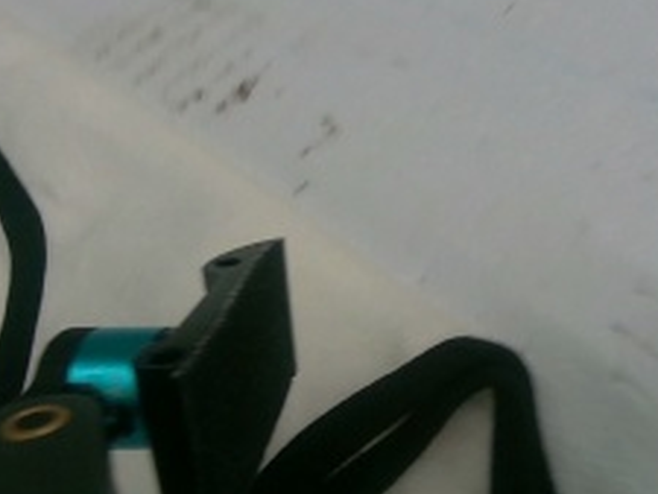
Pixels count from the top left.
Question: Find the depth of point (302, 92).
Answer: About 18.9 cm.

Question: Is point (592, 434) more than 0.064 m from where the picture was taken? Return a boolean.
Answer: True

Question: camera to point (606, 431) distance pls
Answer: About 11.3 cm.

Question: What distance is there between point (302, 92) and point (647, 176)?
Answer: About 9.8 cm.

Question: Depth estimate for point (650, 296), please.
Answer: About 12.6 cm.

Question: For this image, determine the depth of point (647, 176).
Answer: About 14.5 cm.

